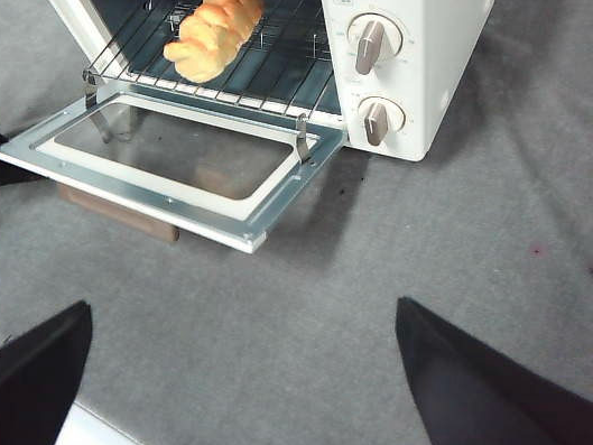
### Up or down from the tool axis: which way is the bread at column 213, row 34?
up

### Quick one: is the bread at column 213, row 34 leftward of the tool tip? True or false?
true

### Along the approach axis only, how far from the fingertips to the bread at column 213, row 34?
344 mm

